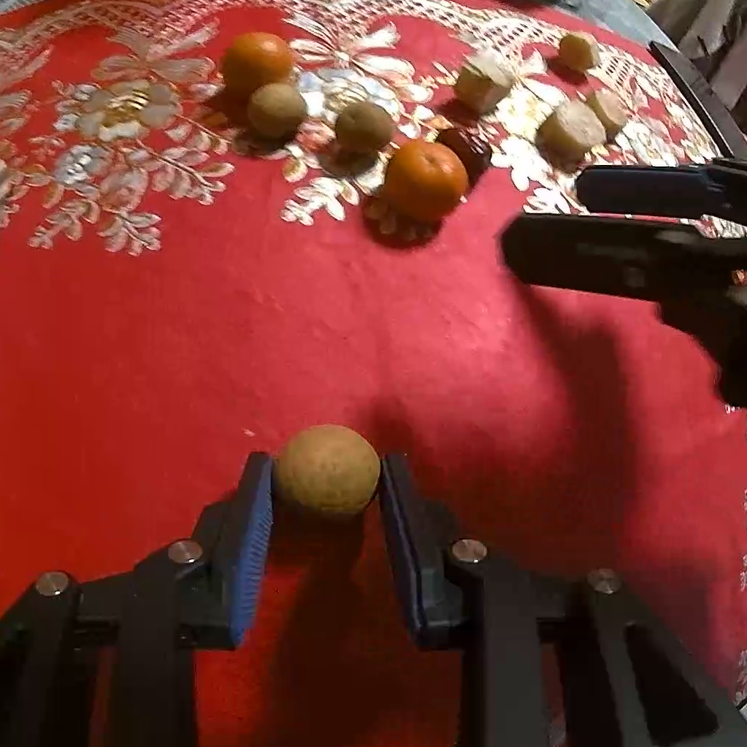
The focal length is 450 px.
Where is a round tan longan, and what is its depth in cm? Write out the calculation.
Position in the image: (326, 473)
Opposite edges: (273, 460), (378, 482)
Apparent span = sqrt((378 - 273)^2 + (482 - 460)^2) = 107 px
Actual span ≈ 2.7 cm
Distance from the camera = focal length * actual span / apparent span = 450 * 2.7 / 107 = 11.4 cm
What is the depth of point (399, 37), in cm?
21.6
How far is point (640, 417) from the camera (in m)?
0.159
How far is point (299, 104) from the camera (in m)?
0.167
